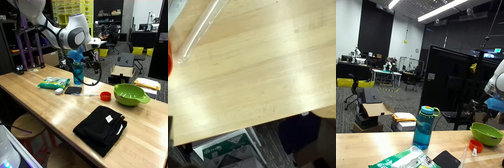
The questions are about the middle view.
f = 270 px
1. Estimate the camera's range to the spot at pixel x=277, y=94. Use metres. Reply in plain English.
Relative to the camera, the spot at pixel x=277, y=94 sits at a depth of 0.434 m.
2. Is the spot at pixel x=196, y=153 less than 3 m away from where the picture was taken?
yes
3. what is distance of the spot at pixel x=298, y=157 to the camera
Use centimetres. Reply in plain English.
From the lens, the spot at pixel x=298, y=157 is about 171.2 cm away.
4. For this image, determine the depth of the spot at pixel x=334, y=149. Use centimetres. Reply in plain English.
The spot at pixel x=334, y=149 sits 15.3 cm from the camera.
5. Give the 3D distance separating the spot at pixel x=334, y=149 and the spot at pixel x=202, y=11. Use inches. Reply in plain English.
The Euclidean distance from the spot at pixel x=334, y=149 to the spot at pixel x=202, y=11 measures 8.9 in.
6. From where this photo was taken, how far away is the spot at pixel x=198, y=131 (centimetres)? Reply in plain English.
The spot at pixel x=198, y=131 is at a depth of 44.7 cm.
